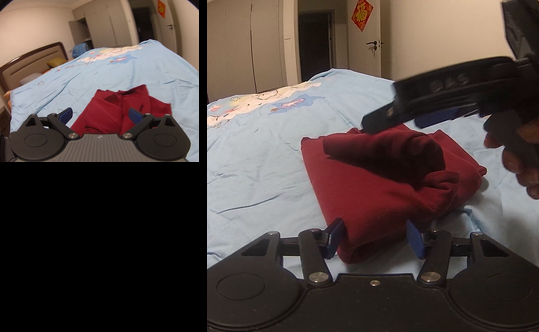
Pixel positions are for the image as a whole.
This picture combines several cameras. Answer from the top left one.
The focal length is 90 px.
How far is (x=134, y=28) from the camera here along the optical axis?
7.260 feet

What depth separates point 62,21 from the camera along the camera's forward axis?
7.350ft

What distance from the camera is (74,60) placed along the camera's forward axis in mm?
1396

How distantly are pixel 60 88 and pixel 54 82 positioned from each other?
0.219 metres

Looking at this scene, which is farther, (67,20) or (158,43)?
(67,20)

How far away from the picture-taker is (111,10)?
2100 millimetres

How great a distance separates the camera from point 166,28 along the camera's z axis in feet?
4.930

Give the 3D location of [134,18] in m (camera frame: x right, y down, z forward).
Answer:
(1.050, -2.112, 2.160)

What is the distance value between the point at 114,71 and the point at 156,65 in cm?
28.3

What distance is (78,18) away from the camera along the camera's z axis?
261.3 centimetres

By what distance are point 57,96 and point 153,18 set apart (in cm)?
424.4

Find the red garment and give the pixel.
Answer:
(119, 110)

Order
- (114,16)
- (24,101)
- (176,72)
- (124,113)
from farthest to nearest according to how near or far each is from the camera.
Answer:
(114,16) > (24,101) > (176,72) > (124,113)

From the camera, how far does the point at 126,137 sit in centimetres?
5.4

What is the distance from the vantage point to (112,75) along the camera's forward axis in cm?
56.6

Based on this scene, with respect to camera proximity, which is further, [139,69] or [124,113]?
[139,69]

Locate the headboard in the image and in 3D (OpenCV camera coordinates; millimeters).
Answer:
[31, 62], at (-1386, -476, 1418)

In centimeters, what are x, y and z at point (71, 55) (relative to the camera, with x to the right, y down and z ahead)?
(-92.7, -99.5, 279.7)

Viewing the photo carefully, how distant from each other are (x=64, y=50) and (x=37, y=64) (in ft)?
3.017
